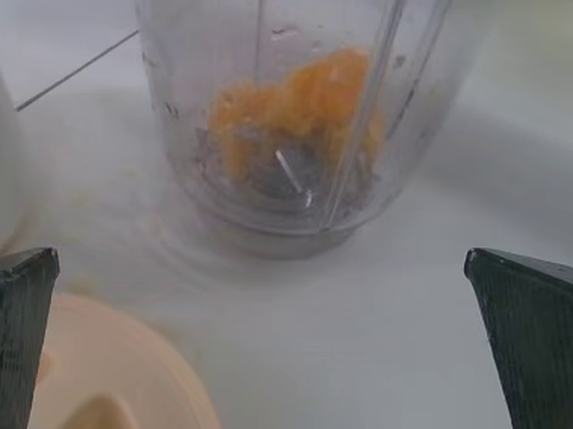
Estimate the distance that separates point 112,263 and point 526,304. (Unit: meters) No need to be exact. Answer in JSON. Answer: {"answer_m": 0.17}
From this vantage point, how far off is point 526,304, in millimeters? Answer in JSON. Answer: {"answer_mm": 88}
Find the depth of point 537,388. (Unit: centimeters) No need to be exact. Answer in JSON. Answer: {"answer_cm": 9}
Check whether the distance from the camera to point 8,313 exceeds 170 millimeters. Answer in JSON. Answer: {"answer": false}
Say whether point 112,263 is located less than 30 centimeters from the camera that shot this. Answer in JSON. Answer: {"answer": true}
